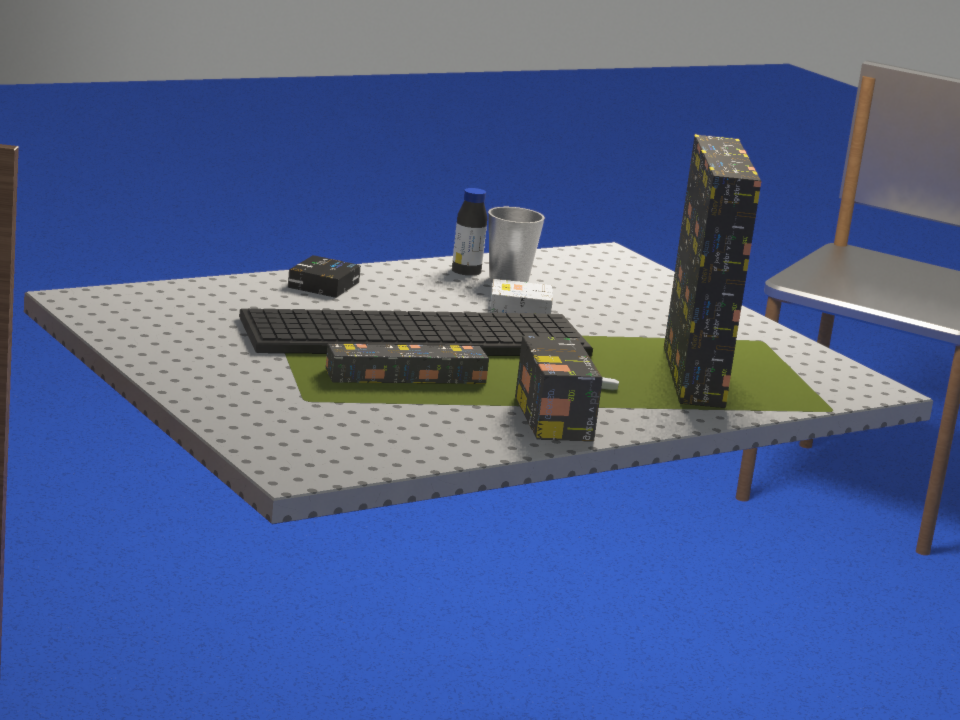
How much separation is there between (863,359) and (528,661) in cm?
196.8

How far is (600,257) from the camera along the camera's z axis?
3085 mm

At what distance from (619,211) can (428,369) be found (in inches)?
149.18

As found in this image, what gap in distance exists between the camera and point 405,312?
8.823ft

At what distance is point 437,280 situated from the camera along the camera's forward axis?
289.1 centimetres

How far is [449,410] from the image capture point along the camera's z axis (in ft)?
7.947

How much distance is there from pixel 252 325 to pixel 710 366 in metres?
0.569

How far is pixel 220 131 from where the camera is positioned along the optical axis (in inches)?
260.52

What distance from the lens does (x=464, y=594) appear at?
3.666 m

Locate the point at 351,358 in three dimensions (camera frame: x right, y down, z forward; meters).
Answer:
(-0.152, -0.002, 2.462)

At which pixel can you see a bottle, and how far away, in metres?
(470,234), 2.908 metres

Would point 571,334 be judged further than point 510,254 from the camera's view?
No

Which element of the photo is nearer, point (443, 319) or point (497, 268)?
point (443, 319)

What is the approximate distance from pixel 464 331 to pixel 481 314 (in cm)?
7.5

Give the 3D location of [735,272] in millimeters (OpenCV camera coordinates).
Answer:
(304, -104, 2471)

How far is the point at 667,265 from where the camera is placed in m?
5.739

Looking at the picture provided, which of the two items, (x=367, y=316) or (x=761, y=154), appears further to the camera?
(x=761, y=154)

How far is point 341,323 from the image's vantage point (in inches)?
103.17
